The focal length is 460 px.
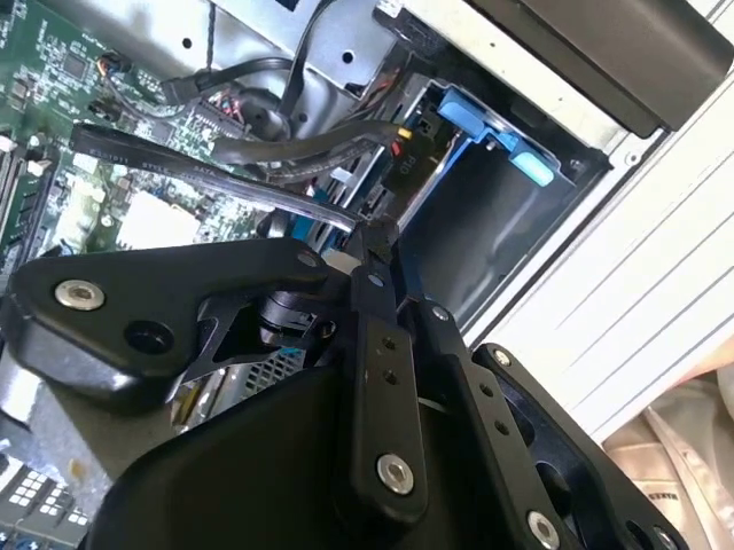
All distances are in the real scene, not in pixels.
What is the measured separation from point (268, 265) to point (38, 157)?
0.277m

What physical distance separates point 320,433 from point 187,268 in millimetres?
39

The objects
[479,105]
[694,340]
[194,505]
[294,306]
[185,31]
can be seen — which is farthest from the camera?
[694,340]

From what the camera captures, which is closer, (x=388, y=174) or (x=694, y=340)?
(x=388, y=174)

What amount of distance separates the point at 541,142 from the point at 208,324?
0.132 m

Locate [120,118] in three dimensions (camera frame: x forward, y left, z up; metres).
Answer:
(0.284, 0.155, 0.098)

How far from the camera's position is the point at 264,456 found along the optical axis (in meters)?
0.065

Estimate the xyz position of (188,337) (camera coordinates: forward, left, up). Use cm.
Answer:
(7.2, 2.8, -1.0)

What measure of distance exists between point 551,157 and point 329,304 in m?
0.106

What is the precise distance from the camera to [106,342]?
6.4 cm

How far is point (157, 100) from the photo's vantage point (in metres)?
0.280

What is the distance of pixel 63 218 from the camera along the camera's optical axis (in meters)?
0.314

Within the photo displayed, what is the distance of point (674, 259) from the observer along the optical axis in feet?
1.163

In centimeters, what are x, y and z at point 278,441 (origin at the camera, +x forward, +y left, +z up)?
(6.9, 1.3, -2.6)

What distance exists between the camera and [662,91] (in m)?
0.139

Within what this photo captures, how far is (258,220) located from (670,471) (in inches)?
22.85

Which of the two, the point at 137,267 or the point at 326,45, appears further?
the point at 326,45

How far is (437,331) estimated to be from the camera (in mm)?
112

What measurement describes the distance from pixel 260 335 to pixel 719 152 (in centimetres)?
35.8

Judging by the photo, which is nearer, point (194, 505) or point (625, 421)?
point (194, 505)

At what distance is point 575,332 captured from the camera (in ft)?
1.266

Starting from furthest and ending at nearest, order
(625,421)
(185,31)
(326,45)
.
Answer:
(625,421) > (185,31) > (326,45)

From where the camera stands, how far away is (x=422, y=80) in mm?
166
